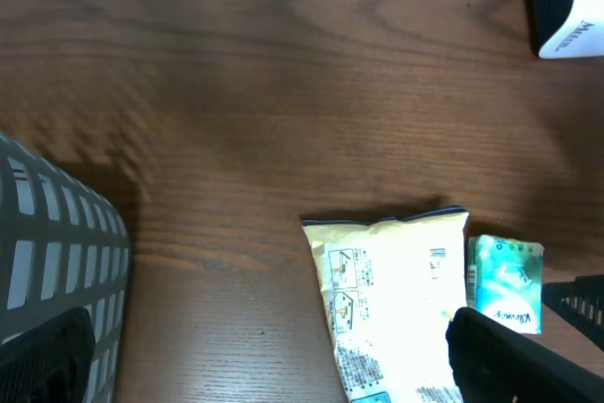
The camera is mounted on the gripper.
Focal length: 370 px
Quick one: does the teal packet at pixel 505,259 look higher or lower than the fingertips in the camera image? Higher.
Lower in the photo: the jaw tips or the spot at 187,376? The spot at 187,376.
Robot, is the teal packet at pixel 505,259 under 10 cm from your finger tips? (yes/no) No.
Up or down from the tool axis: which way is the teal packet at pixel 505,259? Down.
